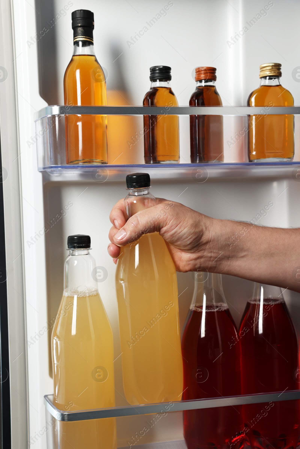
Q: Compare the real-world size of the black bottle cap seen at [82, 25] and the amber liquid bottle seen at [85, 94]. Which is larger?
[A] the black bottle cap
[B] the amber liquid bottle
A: B
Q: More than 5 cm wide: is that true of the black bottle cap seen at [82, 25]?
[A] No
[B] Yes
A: A
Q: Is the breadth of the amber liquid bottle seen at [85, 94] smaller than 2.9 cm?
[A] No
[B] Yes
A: A
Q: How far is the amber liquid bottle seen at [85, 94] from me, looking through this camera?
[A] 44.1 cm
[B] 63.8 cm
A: B
